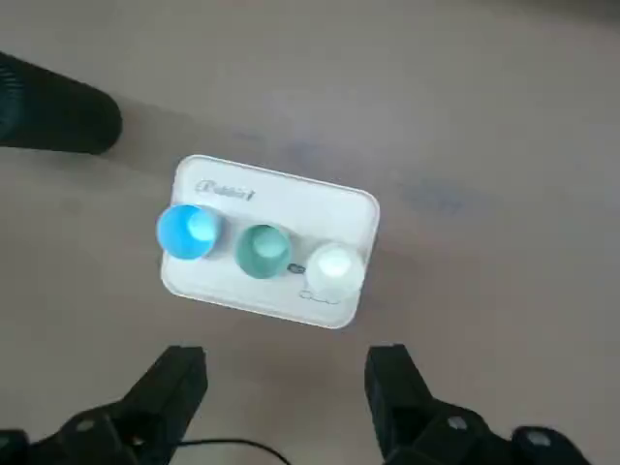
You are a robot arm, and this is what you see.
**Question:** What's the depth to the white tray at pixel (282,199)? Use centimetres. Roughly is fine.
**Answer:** It's 56 centimetres away.

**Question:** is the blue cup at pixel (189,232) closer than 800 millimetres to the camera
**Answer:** Yep.

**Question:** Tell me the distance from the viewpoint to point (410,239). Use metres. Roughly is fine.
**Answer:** Around 0.57 metres.

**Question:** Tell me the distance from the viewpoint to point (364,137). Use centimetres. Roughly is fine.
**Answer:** Its depth is about 55 centimetres.

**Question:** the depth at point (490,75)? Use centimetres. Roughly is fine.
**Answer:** The camera is 53 centimetres from point (490,75).

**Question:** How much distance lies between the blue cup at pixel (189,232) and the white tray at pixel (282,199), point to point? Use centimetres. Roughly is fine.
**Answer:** ~15 centimetres

